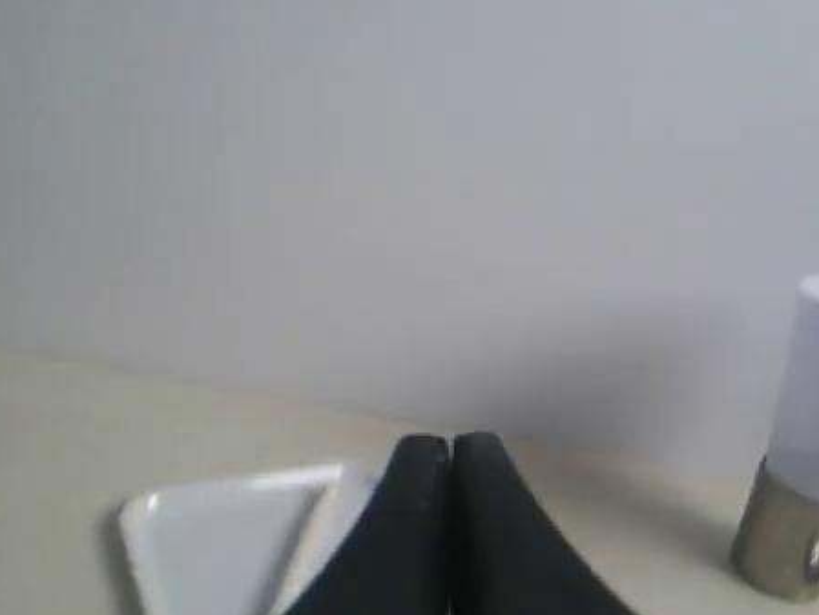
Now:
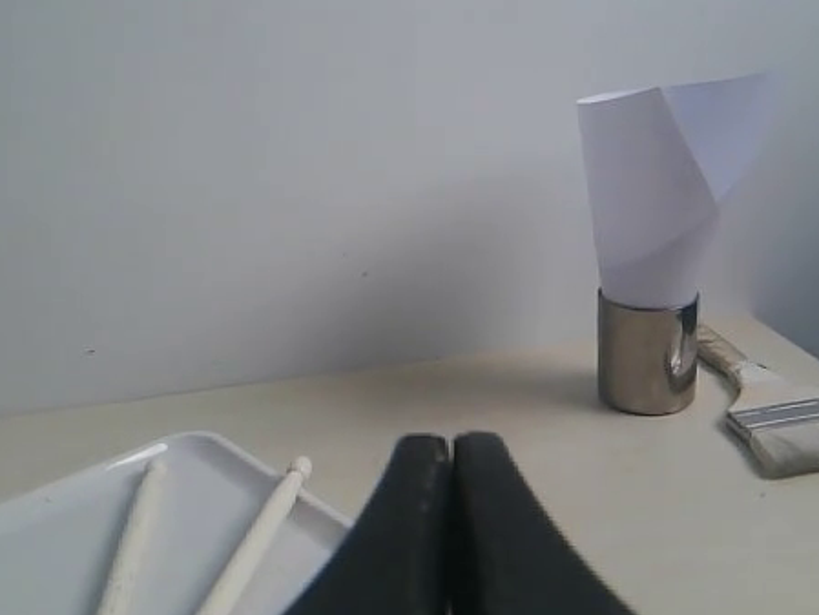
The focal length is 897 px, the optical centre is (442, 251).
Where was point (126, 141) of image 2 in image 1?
[382, 203]
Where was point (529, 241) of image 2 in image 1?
[707, 385]
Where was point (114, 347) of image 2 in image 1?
[317, 364]
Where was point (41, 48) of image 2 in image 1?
[338, 111]
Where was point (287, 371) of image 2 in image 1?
[452, 428]
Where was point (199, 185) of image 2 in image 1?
[429, 254]
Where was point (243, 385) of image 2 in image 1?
[412, 428]
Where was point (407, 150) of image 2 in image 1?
[619, 274]
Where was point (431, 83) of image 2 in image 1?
[660, 223]
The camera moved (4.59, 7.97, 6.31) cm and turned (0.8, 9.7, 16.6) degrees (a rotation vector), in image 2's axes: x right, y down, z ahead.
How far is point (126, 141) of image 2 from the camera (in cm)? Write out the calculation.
Same point in image 1: (382, 203)
Lens distortion: small
With the camera's turn undone = (382, 203) rotated by (-0.8, -9.7, -16.6) degrees = (219, 256)
Disparity in y = 256 - 141 = 115 px
Pixels from centre = 256 - 251 = 5 px
Depth = (focal length * move down - pixels from centre * move ahead) / disparity = (897 * 7.97 - 5 * 6.31) / 115 = (7149.09 - 31.55) / 115 = 7117.54 / 115 = 61.9 cm
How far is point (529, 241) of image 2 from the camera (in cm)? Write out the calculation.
Same point in image 1: (707, 385)
Lens distortion: small
With the camera's turn undone = (707, 385) rotated by (-0.8, -9.7, -16.6) degrees = (578, 335)
Disparity in y = 335 - 241 = 94 px
Pixels from centre = 335 - 251 = 84 px
Depth = (focal length * move down - pixels from centre * move ahead) / disparity = (897 * 7.97 - 84 * 6.31) / 94 = (7149.09 - 530.04) / 94 = 6619.05 / 94 = 70.4 cm
